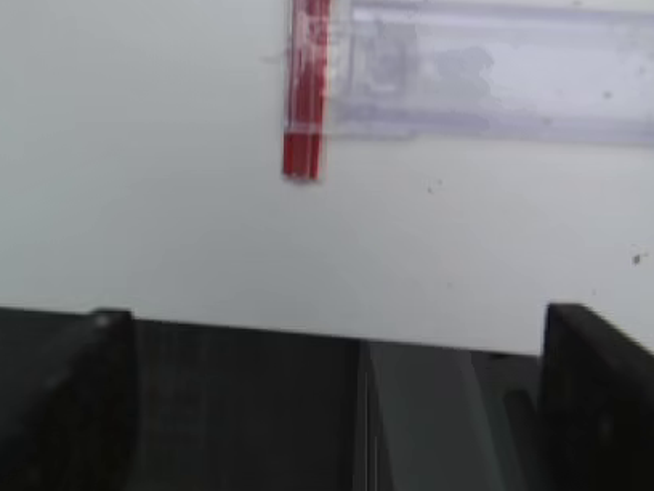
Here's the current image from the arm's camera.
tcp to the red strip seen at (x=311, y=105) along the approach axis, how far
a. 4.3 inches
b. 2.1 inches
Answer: a
